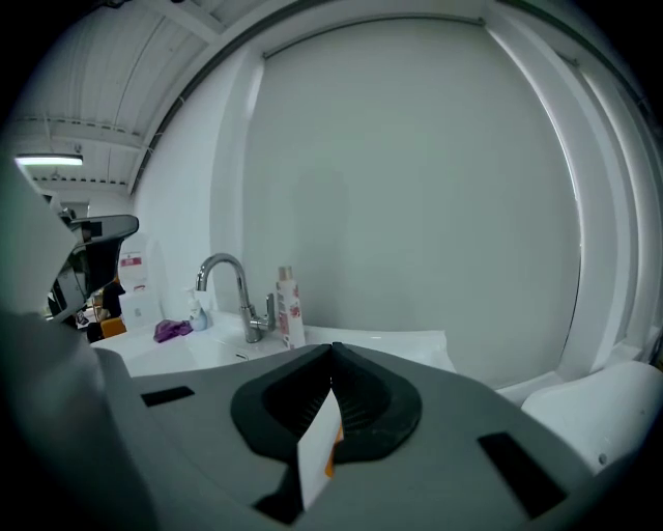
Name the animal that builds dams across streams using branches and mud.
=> Beavers build dams from branches and mud.
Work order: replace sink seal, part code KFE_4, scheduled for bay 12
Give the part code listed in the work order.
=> KFE_4
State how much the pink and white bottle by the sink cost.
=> Can't tell from the photo
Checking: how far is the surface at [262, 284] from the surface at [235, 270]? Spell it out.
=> Twenty-nine centimetres.
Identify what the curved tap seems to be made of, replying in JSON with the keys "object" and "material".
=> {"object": "curved tap", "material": "shiny metal"}
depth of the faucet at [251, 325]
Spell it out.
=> Thirty-eight centimetres.
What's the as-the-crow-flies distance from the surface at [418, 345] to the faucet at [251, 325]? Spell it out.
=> Forty-two centimetres.
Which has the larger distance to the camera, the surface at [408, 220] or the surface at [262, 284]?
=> The surface at [262, 284].
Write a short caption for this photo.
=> Gripper view beside a white sink
